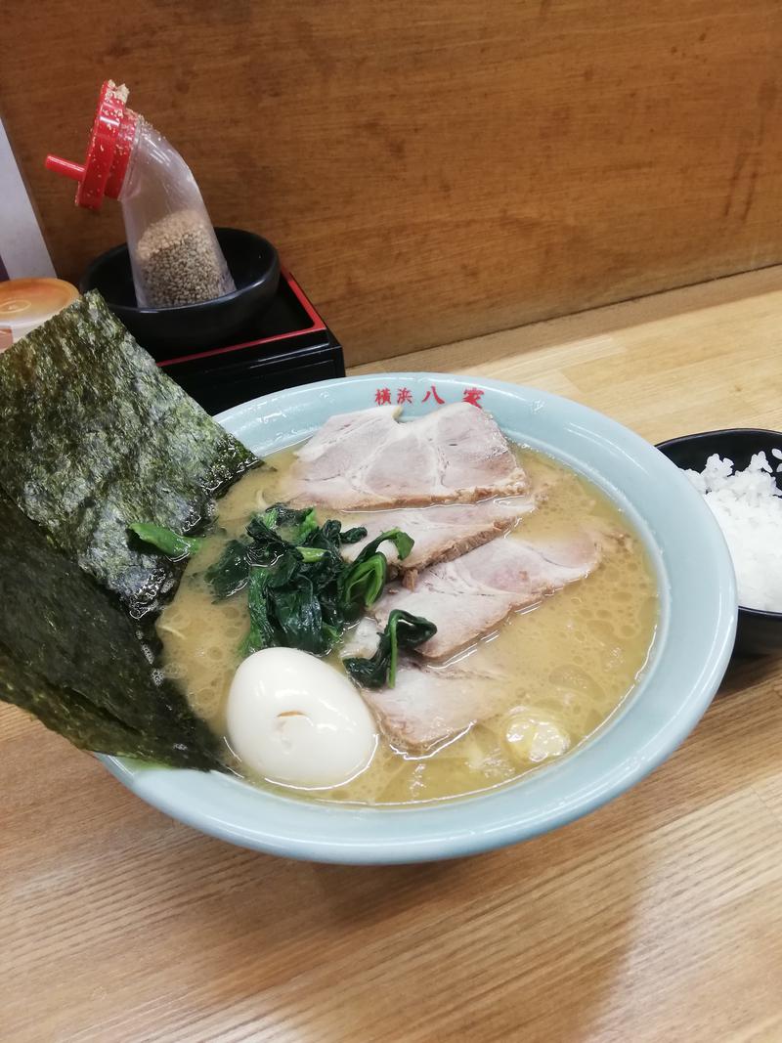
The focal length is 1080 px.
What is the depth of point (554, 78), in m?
0.584
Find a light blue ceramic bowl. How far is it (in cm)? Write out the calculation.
Pixel: (594, 760)
Edge pixels: (261, 848), (683, 478)
Size in pixels = √((683 - 261)² + (848 - 478)²) = 561 px
Physical size ≈ 19.0 cm
Distance = focal length × physical size / size in pixels = 1080 × 19.0 / 561 = 36.6 cm
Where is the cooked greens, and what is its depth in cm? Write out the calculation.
Pixel: (306, 581)
Edge pixels: (209, 566), (433, 627)
Size in pixels = √((433 - 209)² + (627 - 566)²) = 232 px
Physical size ≈ 9.1 cm
Distance = focal length × physical size / size in pixels = 1080 × 9.1 / 232 = 42.4 cm
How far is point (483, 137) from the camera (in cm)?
59.1
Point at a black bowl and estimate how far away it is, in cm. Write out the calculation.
Pixel: (198, 316)
Edge pixels: (81, 291), (278, 281)
Size in pixels = √((278 - 81)² + (291 - 281)²) = 197 px
Physical size ≈ 9.2 cm
Distance = focal length × physical size / size in pixels = 1080 × 9.2 / 197 = 50.4 cm
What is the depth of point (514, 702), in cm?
39.0
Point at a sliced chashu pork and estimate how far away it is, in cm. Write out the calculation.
Pixel: (404, 461)
Edge pixels: (291, 467), (512, 453)
Size in pixels = √((512 - 291)² + (467 - 453)²) = 221 px
Physical size ≈ 9.9 cm
Distance = focal length × physical size / size in pixels = 1080 × 9.9 / 221 = 48.4 cm
